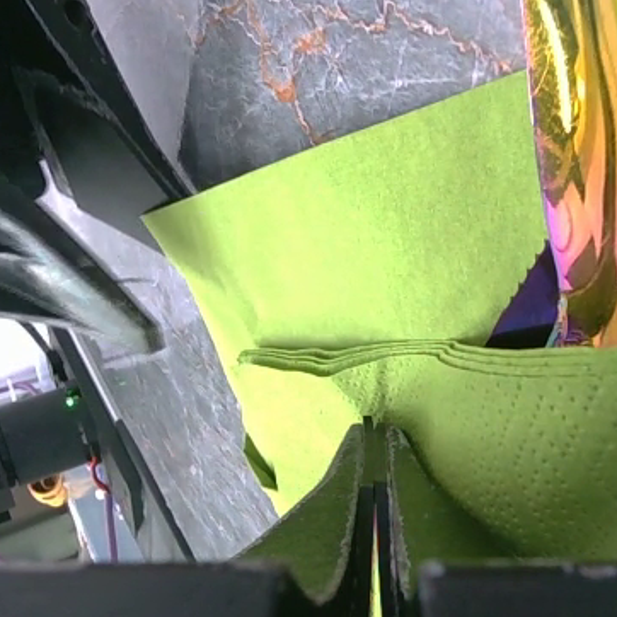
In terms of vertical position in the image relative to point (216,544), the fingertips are further up.
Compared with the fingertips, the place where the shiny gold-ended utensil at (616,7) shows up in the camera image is higher.
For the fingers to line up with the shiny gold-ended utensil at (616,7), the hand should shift 2.5cm to the right.
